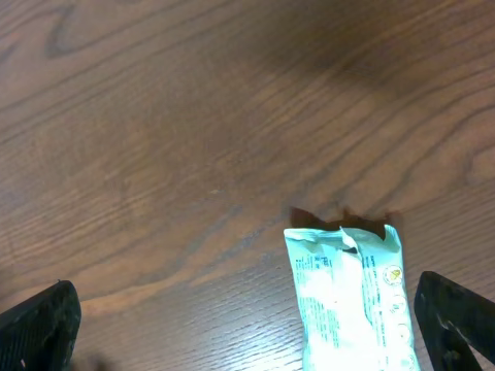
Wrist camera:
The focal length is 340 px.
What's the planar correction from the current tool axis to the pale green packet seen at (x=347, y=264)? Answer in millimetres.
right by 70, down by 67
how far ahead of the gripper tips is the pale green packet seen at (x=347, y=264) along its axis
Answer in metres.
0.105
